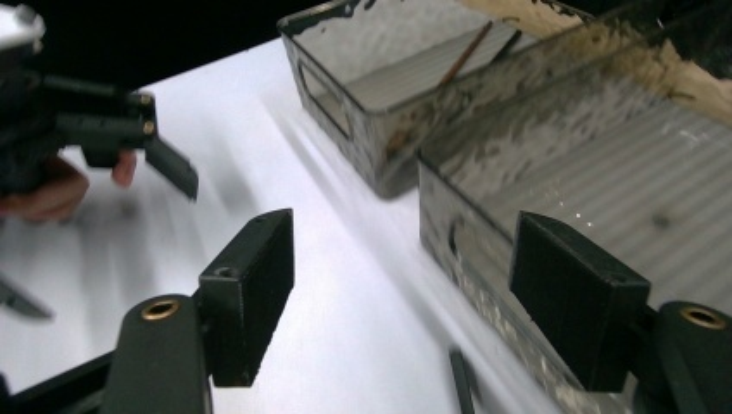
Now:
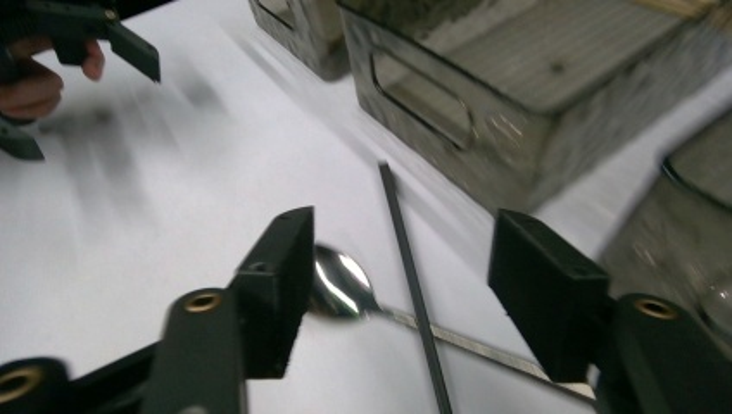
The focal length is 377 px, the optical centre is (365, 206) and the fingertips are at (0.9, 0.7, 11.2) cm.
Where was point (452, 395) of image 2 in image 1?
out of view
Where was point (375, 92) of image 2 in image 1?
[448, 251]
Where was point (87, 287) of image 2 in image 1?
out of view
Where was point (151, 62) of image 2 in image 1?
[189, 184]
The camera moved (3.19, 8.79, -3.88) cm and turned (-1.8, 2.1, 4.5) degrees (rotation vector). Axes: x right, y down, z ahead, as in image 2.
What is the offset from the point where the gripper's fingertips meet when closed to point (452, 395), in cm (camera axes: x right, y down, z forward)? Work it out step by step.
Match in image 1: out of view, so can't triangulate
Depth by eye ≈ 15.6 cm
Right of the camera = (x − centre x) × depth ÷ focal length = (452 − 365) × 15.6 ÷ 377 = 3.6 cm
Down from the camera = (y − centre y) × depth ÷ focal length = (395 − 206) × 15.6 ÷ 377 = 7.8 cm
Offset = (right, down, depth) − fingertips = (3.6, 7.8, 15.6) − (0.9, 0.7, 11.2) = (2.7, 7.1, 4.4) cm
Between the fingers? no
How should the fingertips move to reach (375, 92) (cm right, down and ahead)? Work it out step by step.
Match in image 1: (448, 251)
Lens distortion: small
With the camera's turn undone = (448, 251) rotated by (1.8, -2.1, -4.5) degrees = (436, 233)
Shift in y = 233 − 92 = 141 px
Pixels from centre = 233 − 206 = 27 px
Depth = (focal length × move down − pixels from centre × move ahead) ÷ shift = (377 × 8.79 − 27 × (-3.88)) ÷ 141 = (3313.83 − (-104.76)) ÷ 141 = 3418.59 ÷ 141 = 24.2 cm
Right of the camera = (x − centre x) × depth ÷ focal length = (375 − 365) × 24.2 ÷ 377 = 0.6 cm
Down from the camera = (y − centre y) × depth ÷ focal length = (92 − 206) × 24.2 ÷ 377 = -7.3 cm
Offset = (right, down, depth) − fingertips = (0.6, -7.3, 24.2) − (0.9, 0.7, 11.2) = (-0.3, -8.0, 13.0) cm
Between the fingers? no
